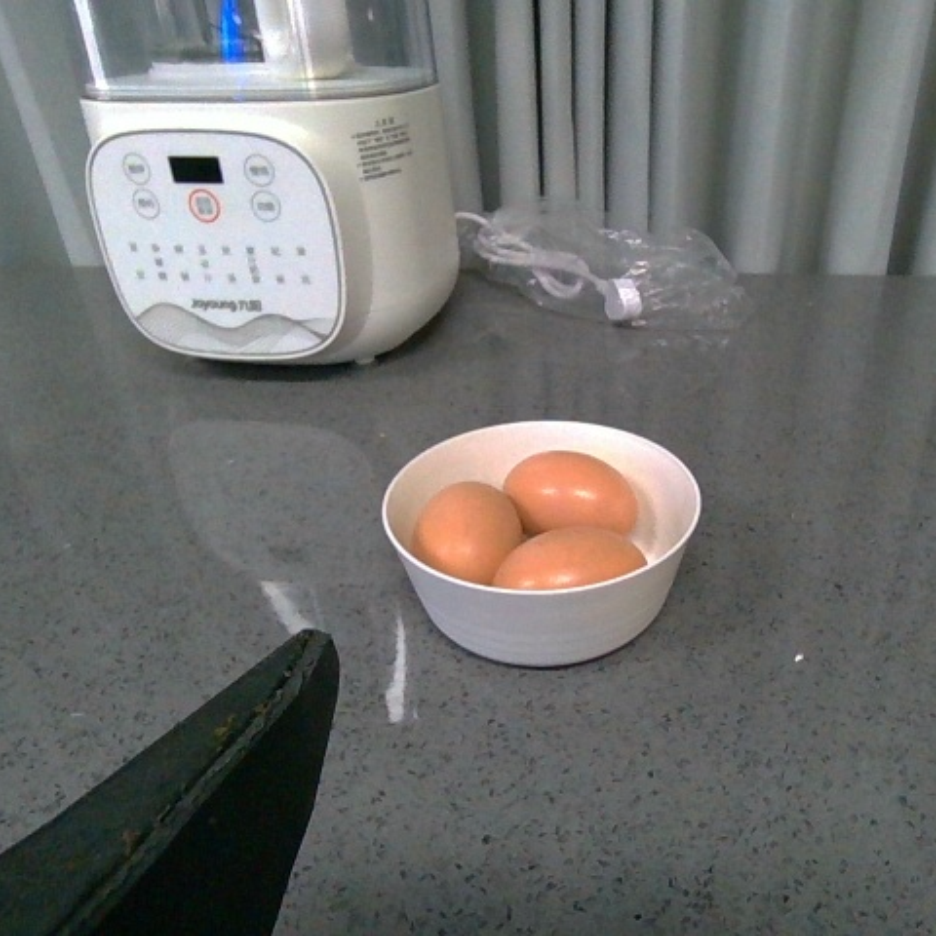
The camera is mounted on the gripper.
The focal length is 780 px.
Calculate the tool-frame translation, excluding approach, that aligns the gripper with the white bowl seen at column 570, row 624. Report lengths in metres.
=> 0.010 to the left, 0.100 down
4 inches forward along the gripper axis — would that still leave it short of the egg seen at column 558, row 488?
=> Yes.
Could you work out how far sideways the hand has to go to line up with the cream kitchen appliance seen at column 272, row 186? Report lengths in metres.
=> 0.176 to the left
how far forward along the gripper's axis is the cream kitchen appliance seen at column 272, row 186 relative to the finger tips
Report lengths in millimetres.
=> 373
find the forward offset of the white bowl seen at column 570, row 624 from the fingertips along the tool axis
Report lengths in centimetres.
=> 12.2
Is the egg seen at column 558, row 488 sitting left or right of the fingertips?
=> left
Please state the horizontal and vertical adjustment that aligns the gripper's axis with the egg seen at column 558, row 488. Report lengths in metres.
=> 0.015 to the left, 0.089 down
